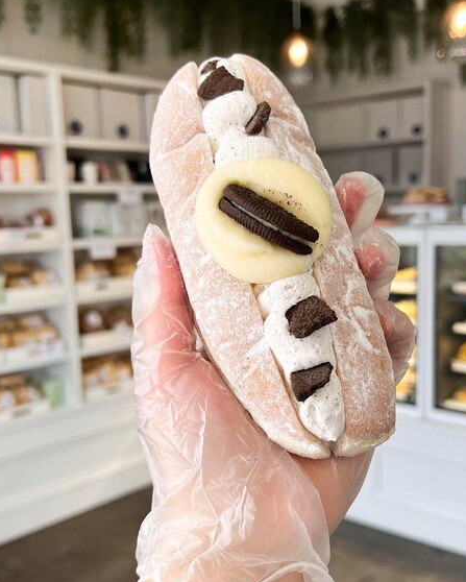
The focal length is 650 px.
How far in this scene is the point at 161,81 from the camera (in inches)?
167

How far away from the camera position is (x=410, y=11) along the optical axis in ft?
16.5

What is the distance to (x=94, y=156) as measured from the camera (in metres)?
4.20

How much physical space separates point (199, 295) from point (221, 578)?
0.48 meters

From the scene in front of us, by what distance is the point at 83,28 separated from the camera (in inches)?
161

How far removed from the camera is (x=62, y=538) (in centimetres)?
348

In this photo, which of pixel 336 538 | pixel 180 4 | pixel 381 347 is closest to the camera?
pixel 381 347

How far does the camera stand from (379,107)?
5206 mm

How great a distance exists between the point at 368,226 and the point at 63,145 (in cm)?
264

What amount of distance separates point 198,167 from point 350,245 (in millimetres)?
325

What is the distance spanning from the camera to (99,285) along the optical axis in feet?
12.8

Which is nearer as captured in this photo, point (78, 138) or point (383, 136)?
point (78, 138)

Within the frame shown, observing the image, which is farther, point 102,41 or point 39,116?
point 102,41

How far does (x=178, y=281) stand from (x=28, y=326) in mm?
2748

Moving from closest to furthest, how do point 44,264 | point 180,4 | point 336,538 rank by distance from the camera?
point 336,538 < point 44,264 < point 180,4

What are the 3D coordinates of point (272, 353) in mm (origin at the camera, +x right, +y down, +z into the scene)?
(69, 107, 1113)

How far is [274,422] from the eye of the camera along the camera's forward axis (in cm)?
109

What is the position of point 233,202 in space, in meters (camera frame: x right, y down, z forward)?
(0.00, -0.15, 1.08)

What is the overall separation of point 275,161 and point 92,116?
120 inches

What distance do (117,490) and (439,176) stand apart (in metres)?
3.33

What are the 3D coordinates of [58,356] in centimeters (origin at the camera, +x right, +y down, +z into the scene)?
(-99, 37, 373)

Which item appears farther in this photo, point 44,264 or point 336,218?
point 44,264

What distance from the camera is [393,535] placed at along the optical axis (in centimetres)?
320
